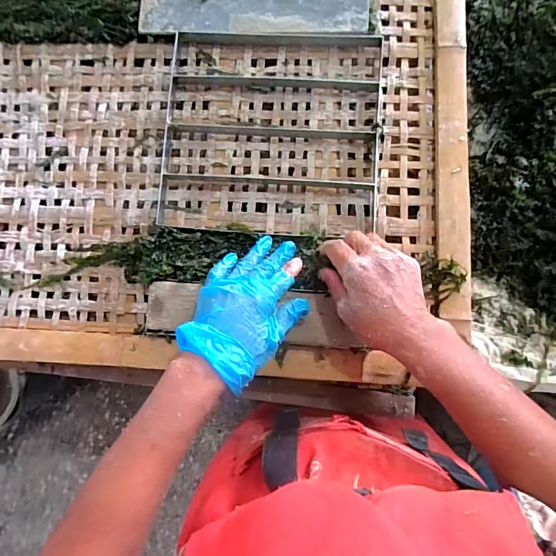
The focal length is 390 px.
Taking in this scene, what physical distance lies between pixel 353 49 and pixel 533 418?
435 mm

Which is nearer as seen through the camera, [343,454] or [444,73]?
[343,454]

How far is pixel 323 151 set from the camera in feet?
1.51

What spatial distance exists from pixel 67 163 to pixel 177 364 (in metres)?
0.31

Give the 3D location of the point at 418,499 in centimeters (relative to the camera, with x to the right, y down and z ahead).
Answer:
(8.8, 14.0, 24.7)

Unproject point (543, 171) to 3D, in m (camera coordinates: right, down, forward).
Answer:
(0.339, -0.135, 0.500)

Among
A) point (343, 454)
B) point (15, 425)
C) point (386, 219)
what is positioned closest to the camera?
point (343, 454)

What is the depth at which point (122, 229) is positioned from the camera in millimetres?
464

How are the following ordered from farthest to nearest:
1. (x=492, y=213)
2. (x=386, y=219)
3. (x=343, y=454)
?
(x=492, y=213), (x=386, y=219), (x=343, y=454)

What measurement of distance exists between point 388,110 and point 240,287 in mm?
284

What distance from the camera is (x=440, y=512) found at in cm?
24.1

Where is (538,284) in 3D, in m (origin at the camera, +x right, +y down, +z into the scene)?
(0.327, 0.008, 0.492)

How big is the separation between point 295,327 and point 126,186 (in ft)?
0.87

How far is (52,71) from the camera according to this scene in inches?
19.39

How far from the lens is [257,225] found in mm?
454

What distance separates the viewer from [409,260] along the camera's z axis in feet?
1.19

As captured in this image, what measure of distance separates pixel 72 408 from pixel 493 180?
1.32 meters

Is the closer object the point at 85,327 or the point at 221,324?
the point at 221,324

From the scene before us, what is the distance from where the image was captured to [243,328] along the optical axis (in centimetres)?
34.8

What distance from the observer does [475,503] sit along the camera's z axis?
257 mm

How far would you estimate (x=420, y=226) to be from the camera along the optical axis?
447 mm
